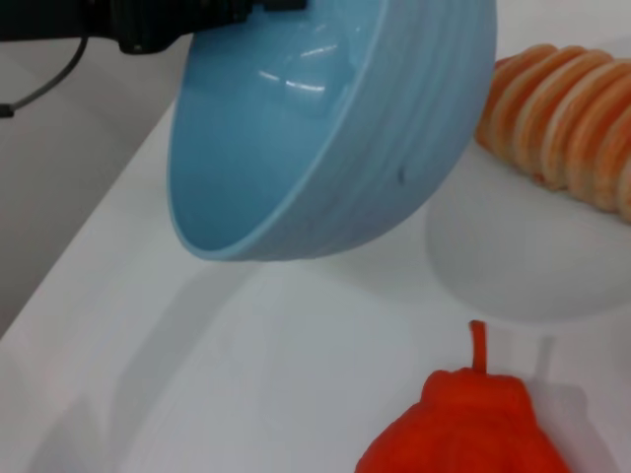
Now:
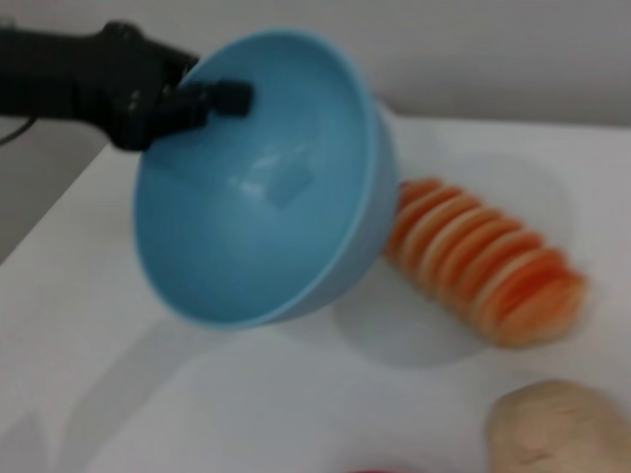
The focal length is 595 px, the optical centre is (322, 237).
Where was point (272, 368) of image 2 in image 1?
[363, 296]
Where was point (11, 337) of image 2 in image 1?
[89, 301]
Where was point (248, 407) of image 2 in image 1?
[340, 341]
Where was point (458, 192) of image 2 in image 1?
[584, 51]
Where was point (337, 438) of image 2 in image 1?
[451, 364]
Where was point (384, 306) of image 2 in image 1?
[494, 210]
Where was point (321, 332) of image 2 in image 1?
[418, 250]
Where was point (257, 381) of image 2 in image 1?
[347, 313]
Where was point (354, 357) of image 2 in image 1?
[462, 271]
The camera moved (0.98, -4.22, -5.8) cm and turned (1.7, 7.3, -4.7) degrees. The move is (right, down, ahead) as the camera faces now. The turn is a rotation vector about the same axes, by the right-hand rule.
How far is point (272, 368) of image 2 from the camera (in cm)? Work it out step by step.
Same point in image 1: (363, 296)
Lens distortion: small
With the camera's turn undone = (363, 296) rotated by (-1.7, -7.3, 4.7) degrees = (281, 314)
Shift in y = 314 - 368 = -54 px
Pixels from centre = 314 - 237 = 77 px
Depth = (focal length * move down - pixels from centre * move ahead) / shift = (595 * (-4.22) - 77 * (-5.8)) / (-54) = (-2510.9 - (-446.6)) / (-54) = -2064.3 / (-54) = 38.2 cm
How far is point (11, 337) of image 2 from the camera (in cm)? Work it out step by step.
Same point in image 1: (89, 301)
Lens distortion: small
With the camera's turn undone = (89, 301) rotated by (-1.7, -7.3, 4.7) degrees = (-10, 300)
Shift in y = 300 - 337 = -37 px
Pixels from centre = 300 - 237 = 63 px
Depth = (focal length * move down - pixels from centre * move ahead) / shift = (595 * (-4.22) - 63 * (-5.8)) / (-37) = (-2510.9 - (-365.4)) / (-37) = -2145.5 / (-37) = 58.0 cm
